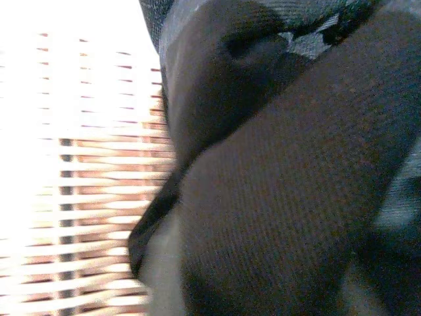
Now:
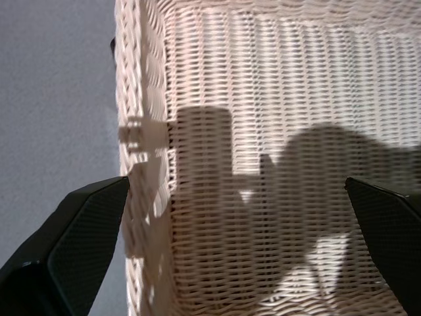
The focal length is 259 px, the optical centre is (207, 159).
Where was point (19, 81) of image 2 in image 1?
out of view
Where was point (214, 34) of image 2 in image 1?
out of view
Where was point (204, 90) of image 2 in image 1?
out of view
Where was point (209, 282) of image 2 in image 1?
out of view
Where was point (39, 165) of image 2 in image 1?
out of view
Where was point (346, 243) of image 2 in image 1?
out of view
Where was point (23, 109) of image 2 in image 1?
out of view
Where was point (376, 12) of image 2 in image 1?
out of view
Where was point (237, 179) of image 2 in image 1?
out of view
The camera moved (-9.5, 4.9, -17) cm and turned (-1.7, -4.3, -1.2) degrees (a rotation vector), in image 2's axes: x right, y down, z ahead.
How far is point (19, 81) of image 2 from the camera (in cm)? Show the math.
Same point in image 1: out of view, so can't triangulate
Estimated depth ~ 55.8 cm
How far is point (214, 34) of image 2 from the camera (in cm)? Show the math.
Same point in image 1: out of view, so can't triangulate
Estimated depth ~ 22.2 cm
